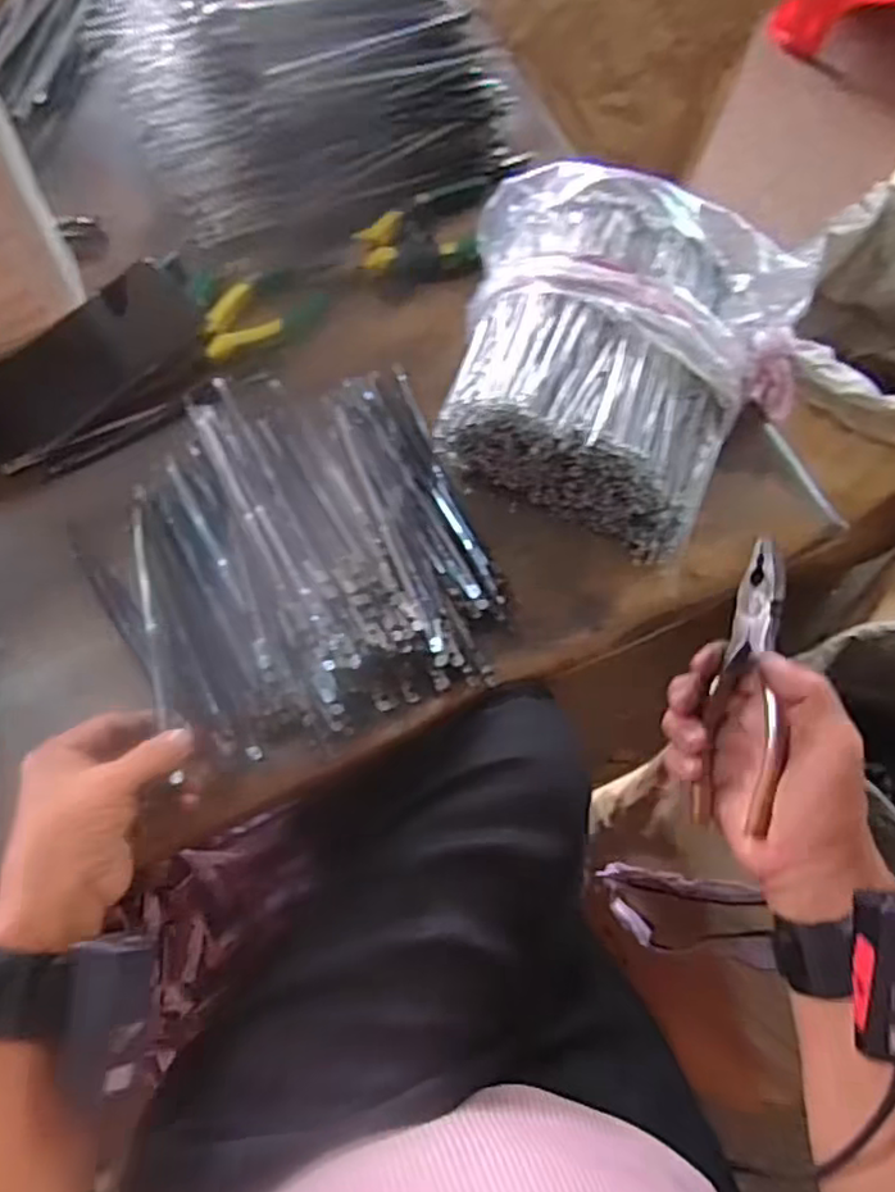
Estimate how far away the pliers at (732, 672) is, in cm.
41.5
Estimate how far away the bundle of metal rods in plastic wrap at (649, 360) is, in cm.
50.6
